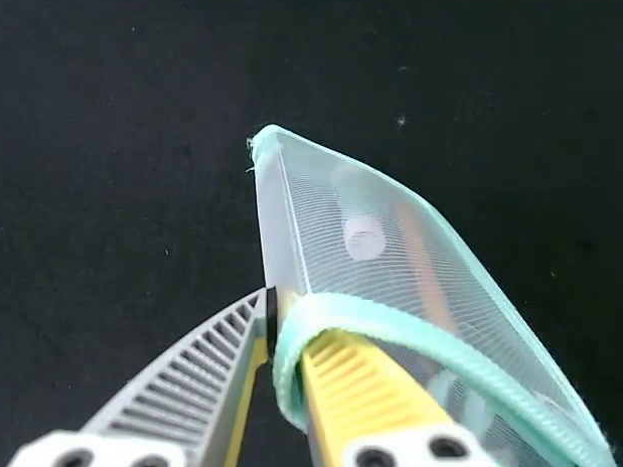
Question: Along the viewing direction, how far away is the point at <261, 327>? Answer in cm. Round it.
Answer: Around 12 centimetres.

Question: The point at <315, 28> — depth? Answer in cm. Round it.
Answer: The depth is 34 centimetres.

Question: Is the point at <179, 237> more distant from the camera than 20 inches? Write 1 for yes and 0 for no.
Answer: 0

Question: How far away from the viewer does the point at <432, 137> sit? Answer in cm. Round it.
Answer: Around 33 centimetres.

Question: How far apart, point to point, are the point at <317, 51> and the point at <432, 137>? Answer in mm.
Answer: Just about 105 millimetres.

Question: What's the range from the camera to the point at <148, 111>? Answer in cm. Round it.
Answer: About 31 centimetres.

